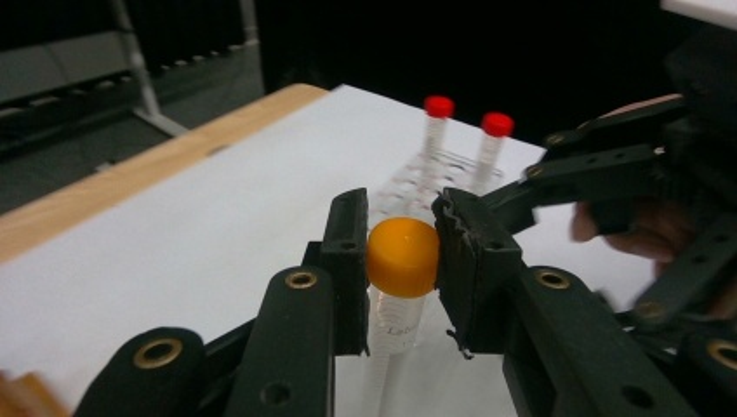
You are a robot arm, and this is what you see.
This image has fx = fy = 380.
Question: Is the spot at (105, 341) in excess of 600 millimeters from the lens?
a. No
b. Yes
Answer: a. No

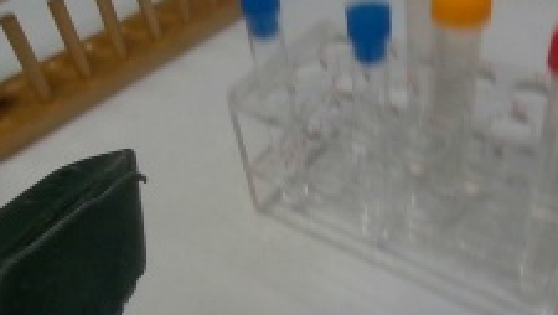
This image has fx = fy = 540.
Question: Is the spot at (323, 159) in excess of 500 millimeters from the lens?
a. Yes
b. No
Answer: b. No

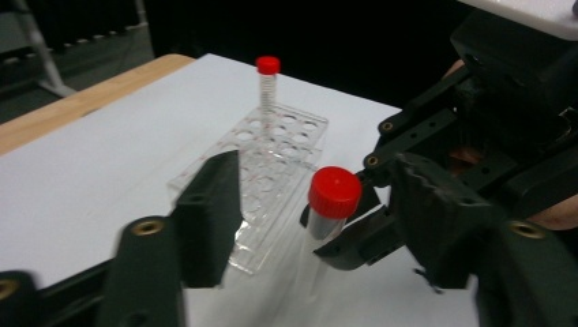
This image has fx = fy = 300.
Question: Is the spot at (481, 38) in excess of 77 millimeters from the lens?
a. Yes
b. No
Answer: a. Yes

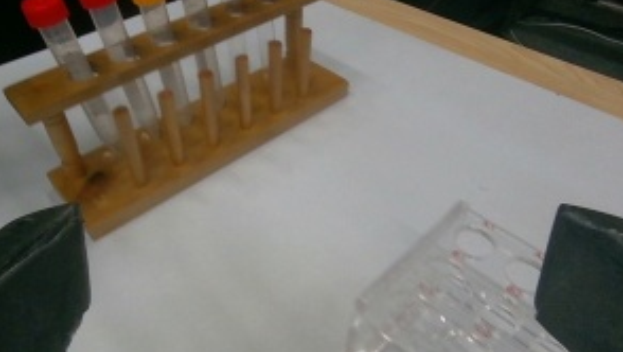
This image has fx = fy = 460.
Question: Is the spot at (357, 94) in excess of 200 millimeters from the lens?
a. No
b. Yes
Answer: b. Yes

